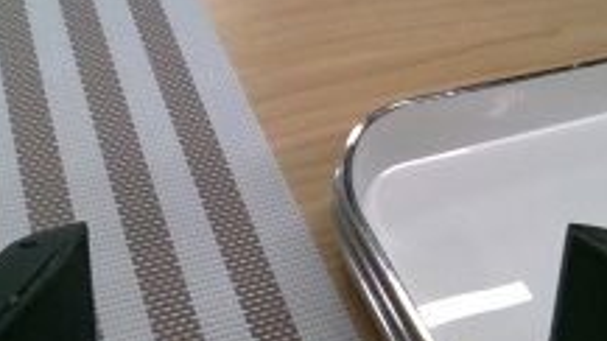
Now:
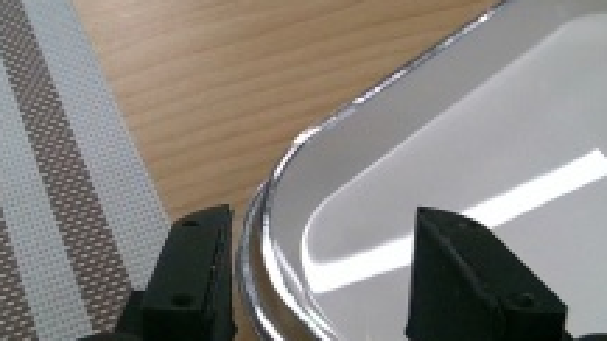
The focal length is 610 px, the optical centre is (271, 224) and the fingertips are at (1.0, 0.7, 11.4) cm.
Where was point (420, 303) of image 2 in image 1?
[579, 328]
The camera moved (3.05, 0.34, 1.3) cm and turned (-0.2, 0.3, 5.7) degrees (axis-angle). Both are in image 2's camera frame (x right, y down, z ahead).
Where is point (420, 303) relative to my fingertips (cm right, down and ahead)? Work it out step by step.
Same point in image 1: (579, 328)
Lens distortion: small
Without the rotation = (579, 328) rotated by (0.2, -0.3, -5.7) degrees = (584, 295)
Shift in x = 584 - 420 = 164 px
Pixels from centre = 584 - 271 = 313 px
Depth = (focal length * move right - pixels from centre * move ahead) / shift = (610 * 3.05 - 313 * 1.3) / 164 = (1860.5 - 406.9) / 164 = 1453.6 / 164 = 8.9 cm
Right of the camera = (x - centre x) * depth / focal length = (420 - 271) * 8.9 / 610 = 2.2 cm
Down from the camera = (y - centre y) * depth / focal length = (303 - 224) * 8.9 / 610 = 1.2 cm
From the fingertips = (right, down, depth) - fingertips = (2.2, 1.2, 8.9) - (1.0, 0.7, 11.4) = (1.2, 0.5, -2.5) cm
Would closing now pinch that exact spot? maybe
